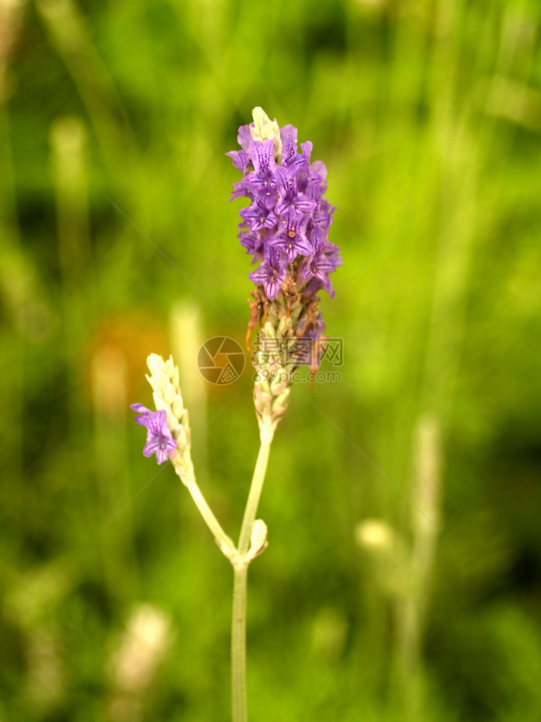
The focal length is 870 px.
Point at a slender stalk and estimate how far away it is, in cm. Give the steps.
Pixel: (255, 492)
Endpoints: (240, 556), (269, 427)
Size in pixels = √((269 − 240)² + (556 − 427)²) = 132 px
Real size ≈ 2.1 cm
Distance = focal length × real size ÷ size in pixels = 870 × 2.1 ÷ 132 = 13.8 cm
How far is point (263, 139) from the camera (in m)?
0.137
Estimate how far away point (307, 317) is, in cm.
14.9
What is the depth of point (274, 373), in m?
0.145
